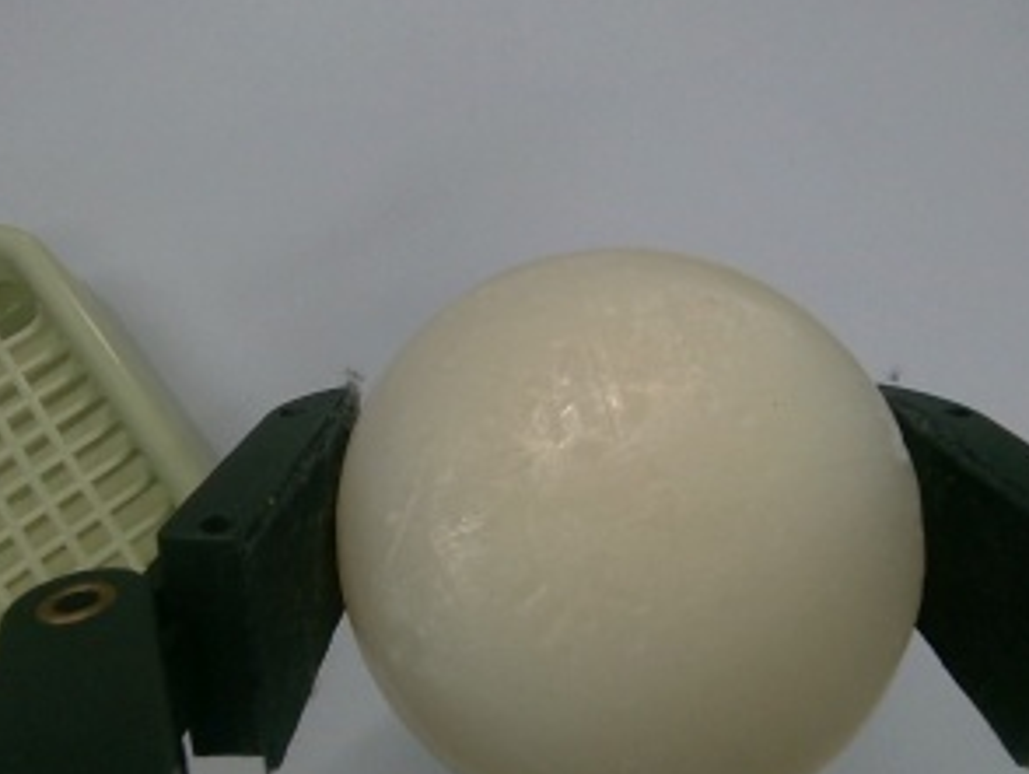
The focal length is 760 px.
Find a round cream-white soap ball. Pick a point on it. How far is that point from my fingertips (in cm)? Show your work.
Where the fingertips would meet: pixel (597, 443), depth ≈ 11.4 cm
Round cream-white soap ball: pixel (631, 530), depth ≈ 7.2 cm
Forward = object depth − fingertip depth = 7.2 − 11.4 = -4.2 cm
Right of the fingertips ≈ 0.0 cm
Down from the fingertips ≈ 0.5 cm
Straight-line distance = √(forward² + right² + down²) = √((-4.2)² + 0.0² + 0.5²) = 4.2 cm
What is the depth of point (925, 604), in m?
0.09
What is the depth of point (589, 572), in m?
0.07
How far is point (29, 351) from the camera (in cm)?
19.6
